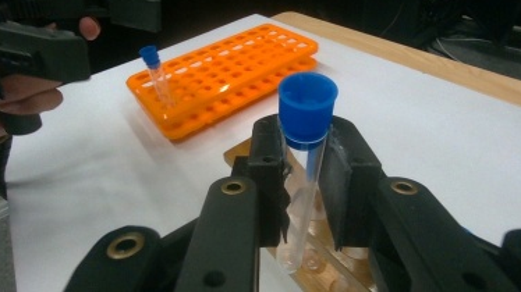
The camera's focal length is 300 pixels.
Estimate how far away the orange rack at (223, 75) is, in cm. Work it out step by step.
True size ≈ 24.2 cm
Edge pixels: (145, 111), (315, 42)
Size in the image = √((315 − 145)² + (111 − 42)²) = 183 px
Depth = focal length × true size ÷ size in the image = 300 × 24.2 ÷ 183 = 39.7 cm
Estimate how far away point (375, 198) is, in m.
0.07
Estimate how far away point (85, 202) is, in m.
0.30
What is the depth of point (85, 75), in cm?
15.3
